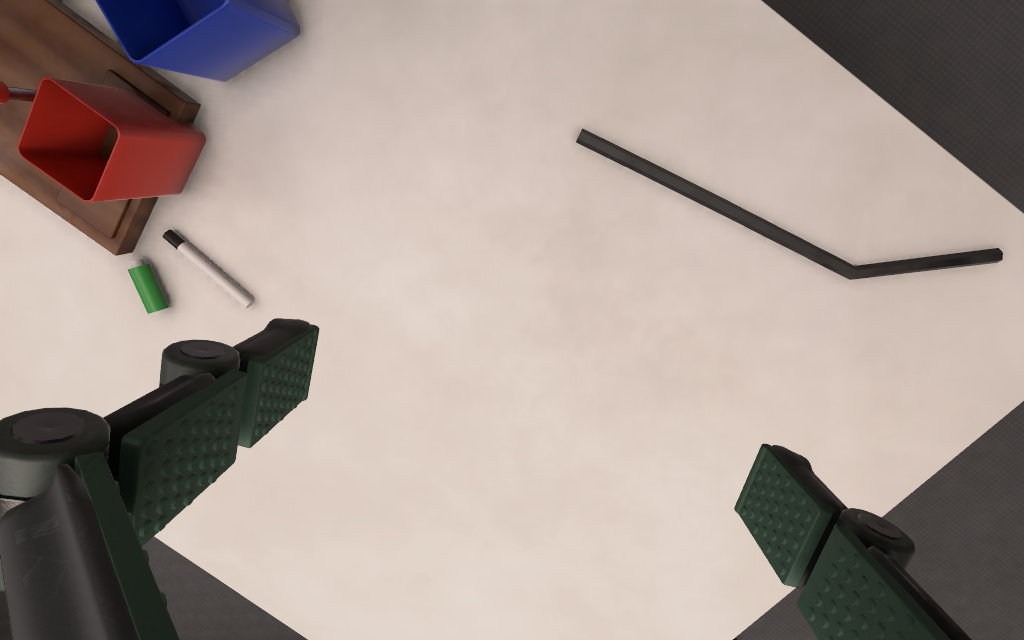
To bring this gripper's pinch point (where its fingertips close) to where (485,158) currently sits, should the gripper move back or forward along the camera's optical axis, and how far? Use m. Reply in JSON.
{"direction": "forward", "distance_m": 0.445}

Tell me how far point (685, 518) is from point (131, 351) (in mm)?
784

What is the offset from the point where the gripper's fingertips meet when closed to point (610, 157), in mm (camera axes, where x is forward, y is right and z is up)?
(423, 101, 208)

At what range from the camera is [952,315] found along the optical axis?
59.4 cm

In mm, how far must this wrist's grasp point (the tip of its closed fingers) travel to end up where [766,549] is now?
74

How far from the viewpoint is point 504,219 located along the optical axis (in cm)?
62.9

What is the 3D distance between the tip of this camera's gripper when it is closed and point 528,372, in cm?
51.3

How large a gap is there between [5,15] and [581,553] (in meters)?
0.951

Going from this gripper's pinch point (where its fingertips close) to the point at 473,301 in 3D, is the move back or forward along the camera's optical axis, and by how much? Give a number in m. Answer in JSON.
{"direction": "forward", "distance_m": 0.495}

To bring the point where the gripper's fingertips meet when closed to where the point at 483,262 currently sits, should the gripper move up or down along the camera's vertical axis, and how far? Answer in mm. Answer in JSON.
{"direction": "up", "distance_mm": 100}

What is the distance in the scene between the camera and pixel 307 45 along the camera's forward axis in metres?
0.604

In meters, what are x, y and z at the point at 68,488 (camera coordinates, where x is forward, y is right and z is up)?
(0.078, -0.064, -0.024)

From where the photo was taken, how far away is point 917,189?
564 mm

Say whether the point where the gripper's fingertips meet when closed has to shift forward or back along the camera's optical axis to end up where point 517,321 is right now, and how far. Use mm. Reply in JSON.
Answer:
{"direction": "forward", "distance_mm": 494}

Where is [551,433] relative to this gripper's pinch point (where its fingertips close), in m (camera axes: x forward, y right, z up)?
(0.531, 0.044, -0.116)

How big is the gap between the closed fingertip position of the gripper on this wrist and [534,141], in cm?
49.0

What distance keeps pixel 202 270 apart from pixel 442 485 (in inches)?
16.46

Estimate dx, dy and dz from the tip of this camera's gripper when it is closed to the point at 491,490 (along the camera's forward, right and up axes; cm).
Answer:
(56.6, -3.4, -20.0)

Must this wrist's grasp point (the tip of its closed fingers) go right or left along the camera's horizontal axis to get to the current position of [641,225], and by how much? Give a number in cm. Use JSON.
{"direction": "right", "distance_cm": 14.0}

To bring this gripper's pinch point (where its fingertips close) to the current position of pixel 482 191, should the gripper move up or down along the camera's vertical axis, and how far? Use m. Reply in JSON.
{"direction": "up", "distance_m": 0.179}
